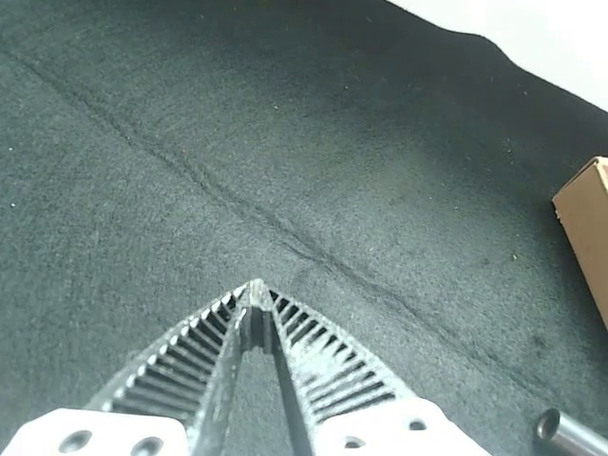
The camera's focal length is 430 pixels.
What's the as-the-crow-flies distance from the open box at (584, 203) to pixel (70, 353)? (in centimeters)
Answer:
My estimate is 29.2 cm.
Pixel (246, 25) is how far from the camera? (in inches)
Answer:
12.7 in, roughly.
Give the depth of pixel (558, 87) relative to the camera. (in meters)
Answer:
0.383 m.
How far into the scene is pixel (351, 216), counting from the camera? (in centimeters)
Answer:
Around 24.4 cm.
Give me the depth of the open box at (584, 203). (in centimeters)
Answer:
26.9 cm, roughly.
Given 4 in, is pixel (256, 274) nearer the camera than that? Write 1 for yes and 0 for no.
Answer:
0
